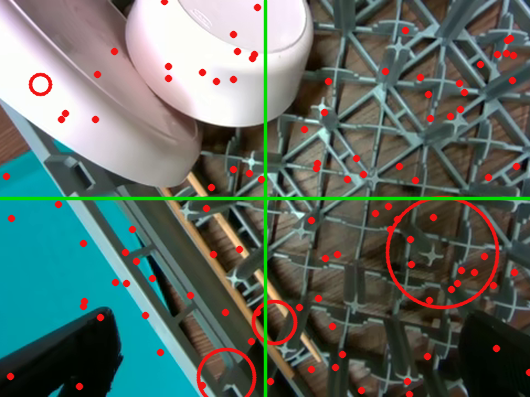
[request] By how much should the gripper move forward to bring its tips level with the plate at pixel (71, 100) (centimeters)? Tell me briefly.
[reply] The plate at pixel (71, 100): 6.5 cm.
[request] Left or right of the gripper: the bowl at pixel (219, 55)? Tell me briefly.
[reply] Left!
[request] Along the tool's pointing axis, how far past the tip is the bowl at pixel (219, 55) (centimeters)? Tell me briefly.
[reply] 13.0 cm or so.
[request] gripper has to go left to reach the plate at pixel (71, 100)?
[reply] Yes.
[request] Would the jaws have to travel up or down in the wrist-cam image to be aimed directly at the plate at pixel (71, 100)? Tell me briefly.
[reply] Up in the wrist-cam view.
